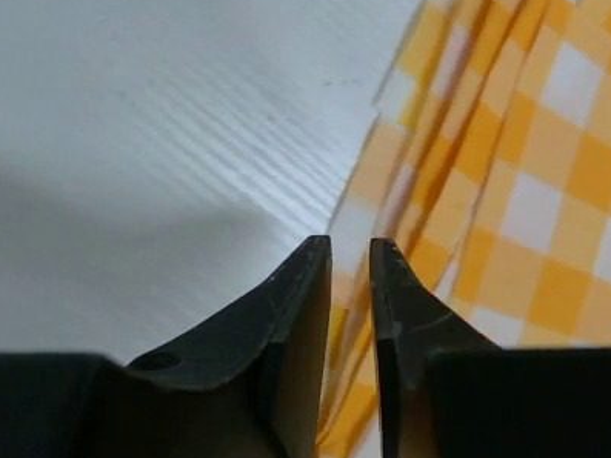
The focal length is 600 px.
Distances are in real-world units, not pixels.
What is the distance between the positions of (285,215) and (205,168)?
0.093 feet

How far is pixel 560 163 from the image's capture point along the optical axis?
21.8cm

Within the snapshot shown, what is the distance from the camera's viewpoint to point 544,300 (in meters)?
0.22

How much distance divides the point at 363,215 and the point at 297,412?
11.2 cm

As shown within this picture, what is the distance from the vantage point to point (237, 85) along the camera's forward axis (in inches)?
6.97

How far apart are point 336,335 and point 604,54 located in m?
0.15

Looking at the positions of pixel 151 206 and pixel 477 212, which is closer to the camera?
pixel 151 206

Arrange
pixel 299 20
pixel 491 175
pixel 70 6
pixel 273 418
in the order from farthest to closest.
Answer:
pixel 491 175 > pixel 299 20 > pixel 70 6 > pixel 273 418

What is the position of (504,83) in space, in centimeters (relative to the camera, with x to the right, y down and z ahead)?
(7.0, -5.1, 20.4)

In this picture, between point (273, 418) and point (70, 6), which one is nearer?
point (273, 418)

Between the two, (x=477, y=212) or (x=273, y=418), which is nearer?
(x=273, y=418)

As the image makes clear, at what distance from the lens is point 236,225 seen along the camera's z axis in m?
0.18

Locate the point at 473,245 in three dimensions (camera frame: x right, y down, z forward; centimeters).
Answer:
(5.9, 0.6, 20.6)

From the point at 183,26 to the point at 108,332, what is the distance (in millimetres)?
87

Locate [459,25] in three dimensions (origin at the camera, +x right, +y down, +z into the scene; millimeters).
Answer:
(52, -69, 194)

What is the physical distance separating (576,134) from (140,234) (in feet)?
0.53

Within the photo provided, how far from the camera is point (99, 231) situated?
16.9cm

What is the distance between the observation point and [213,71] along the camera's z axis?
0.17m

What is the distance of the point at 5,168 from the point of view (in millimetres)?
159

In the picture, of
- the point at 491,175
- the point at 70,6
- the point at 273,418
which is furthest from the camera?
the point at 491,175

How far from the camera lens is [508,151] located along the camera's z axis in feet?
0.68

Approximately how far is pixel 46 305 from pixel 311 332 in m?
0.09

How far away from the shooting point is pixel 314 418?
0.378 feet
